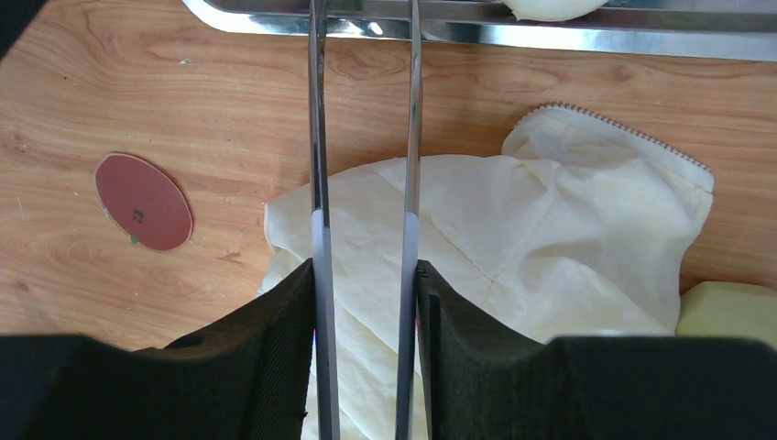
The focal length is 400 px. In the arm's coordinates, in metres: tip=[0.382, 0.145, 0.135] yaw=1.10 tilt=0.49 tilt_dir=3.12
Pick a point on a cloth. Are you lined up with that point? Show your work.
Cloth: at (562, 220)
Going straight down, the gripper lands at: (395, 218)
Error right in the image ≈ 0.078 m
Error up in the image ≈ 0.001 m
Image right, in the arm's axes = (cos(yaw), sin(yaw)) = (cos(1.10), sin(1.10)) = (0.454, 0.891)
Image up, in the arm's axes = (-sin(yaw), cos(yaw)) = (-0.891, 0.454)
Move = error right × image right + error up × image up = 0.078 × (0.454, 0.891) + 0.001 × (-0.891, 0.454) = (0.035, 0.070) m
Target = tip + move = (0.382, 0.145) + (0.035, 0.070) = (0.417, 0.215) m
Length of the move = √(0.035² + 0.070²) = 0.078 m
Lined up (within 0.02 m)? 0.078 ≥ 0.02, so no
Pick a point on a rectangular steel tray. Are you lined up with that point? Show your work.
Rectangular steel tray: at (681, 27)
Going straight down, the gripper lands at: (395, 218)
Error right in the image ≈ 0.125 m
Error up in the image ≈ 0.084 m
Image right, in the arm's axes = (cos(yaw), sin(yaw)) = (cos(1.10), sin(1.10)) = (0.454, 0.891)
Image up, in the arm's axes = (-sin(yaw), cos(yaw)) = (-0.891, 0.454)
Move = error right × image right + error up × image up = 0.125 × (0.454, 0.891) + 0.084 × (-0.891, 0.454) = (-0.018, 0.150) m
Target = tip + move = (0.382, 0.145) + (-0.018, 0.150) = (0.364, 0.295) m
Length of the move = √((-0.018)² + 0.150²) = 0.151 m
Lined up (within 0.02 m)? 0.151 ≥ 0.02, so no
